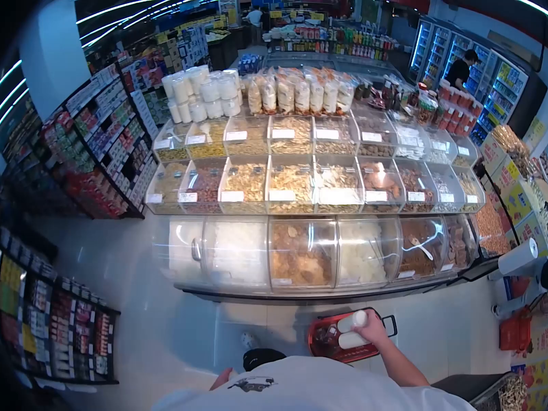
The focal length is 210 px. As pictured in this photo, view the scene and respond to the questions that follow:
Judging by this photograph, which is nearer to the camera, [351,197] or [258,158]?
[351,197]

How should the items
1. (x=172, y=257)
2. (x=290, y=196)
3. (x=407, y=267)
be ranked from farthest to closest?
(x=172, y=257)
(x=407, y=267)
(x=290, y=196)

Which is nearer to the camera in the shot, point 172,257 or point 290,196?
point 290,196

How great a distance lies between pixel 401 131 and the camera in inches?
34.03

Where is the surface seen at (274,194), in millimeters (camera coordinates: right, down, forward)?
(0, -42, 823)

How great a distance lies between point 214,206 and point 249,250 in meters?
0.283

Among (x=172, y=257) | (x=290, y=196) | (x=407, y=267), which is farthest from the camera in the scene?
(x=172, y=257)

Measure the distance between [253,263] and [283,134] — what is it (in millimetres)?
623

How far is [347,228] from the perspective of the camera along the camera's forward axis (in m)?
1.033

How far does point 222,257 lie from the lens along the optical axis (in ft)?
3.282

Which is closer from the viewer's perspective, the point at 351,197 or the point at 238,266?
the point at 351,197

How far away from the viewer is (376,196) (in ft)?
2.527

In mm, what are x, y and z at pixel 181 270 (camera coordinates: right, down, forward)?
(-491, 333, 989)

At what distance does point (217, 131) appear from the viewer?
96.1 cm

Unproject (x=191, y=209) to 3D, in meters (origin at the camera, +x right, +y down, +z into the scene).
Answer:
(-0.369, 0.019, 0.893)

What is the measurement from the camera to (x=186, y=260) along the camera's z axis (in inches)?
40.62

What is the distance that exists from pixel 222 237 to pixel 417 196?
94.6 cm

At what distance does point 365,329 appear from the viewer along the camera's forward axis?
21.46 inches

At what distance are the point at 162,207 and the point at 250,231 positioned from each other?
1.486 ft

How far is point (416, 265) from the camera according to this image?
919mm

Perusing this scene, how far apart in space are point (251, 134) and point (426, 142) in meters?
0.900

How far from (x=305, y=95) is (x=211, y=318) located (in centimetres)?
269.7

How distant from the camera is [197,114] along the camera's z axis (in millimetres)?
913
